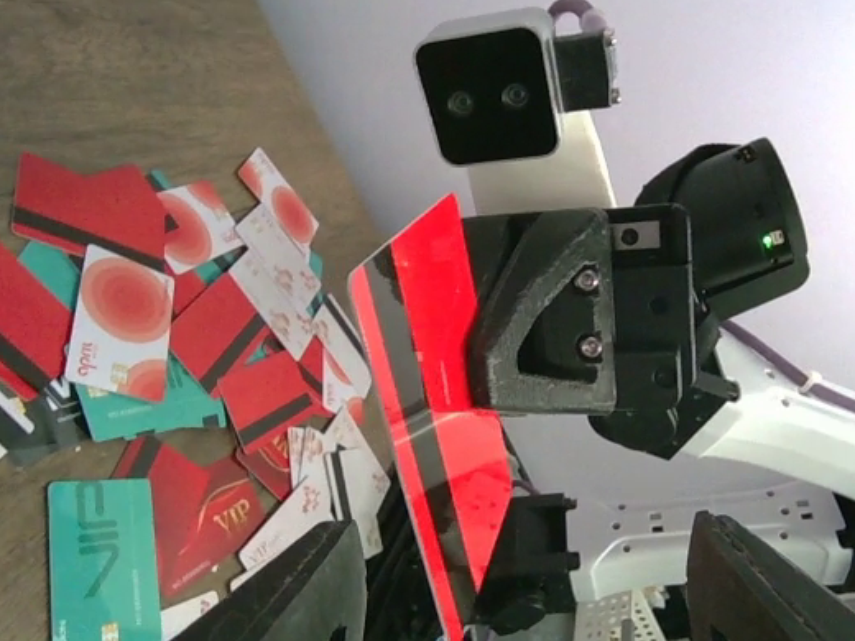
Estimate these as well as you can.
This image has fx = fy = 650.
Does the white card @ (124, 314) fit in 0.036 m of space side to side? nope
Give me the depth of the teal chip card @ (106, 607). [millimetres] 309 mm.
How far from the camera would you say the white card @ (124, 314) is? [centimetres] About 36.9 cm.
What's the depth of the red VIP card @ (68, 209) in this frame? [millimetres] Around 363 mm.
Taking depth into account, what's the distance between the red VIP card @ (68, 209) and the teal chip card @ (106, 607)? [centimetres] 21.7 cm or so.
